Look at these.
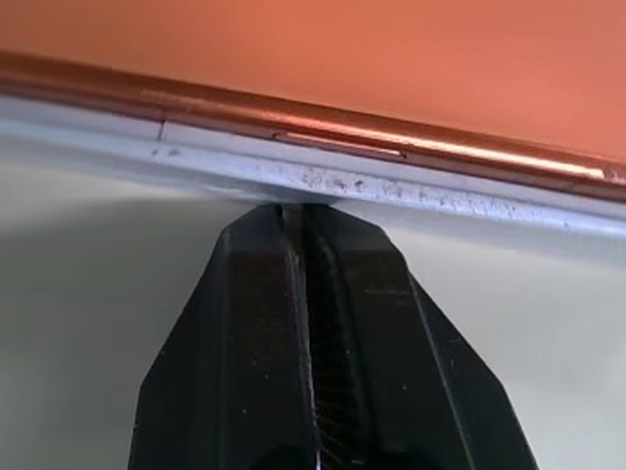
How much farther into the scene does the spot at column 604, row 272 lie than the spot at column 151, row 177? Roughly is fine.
21 mm
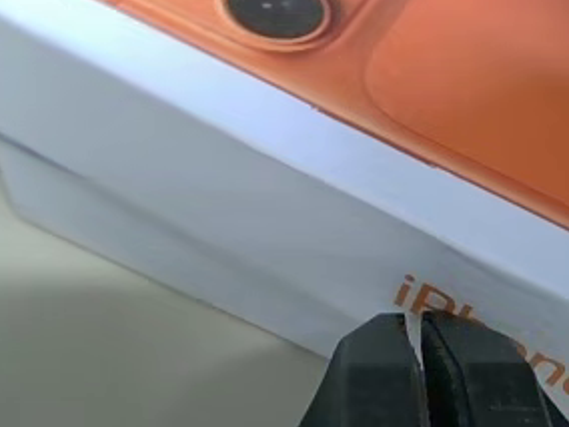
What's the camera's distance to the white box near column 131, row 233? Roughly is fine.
121 mm
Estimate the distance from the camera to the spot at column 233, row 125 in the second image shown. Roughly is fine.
90 mm
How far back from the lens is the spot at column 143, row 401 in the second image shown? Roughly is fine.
120 mm
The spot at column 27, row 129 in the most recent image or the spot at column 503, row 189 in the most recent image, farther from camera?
the spot at column 27, row 129 in the most recent image
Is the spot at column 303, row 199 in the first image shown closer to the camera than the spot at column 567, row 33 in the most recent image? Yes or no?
yes
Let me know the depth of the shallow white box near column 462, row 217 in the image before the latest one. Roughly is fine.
96 mm
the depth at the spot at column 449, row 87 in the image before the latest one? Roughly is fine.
93 mm
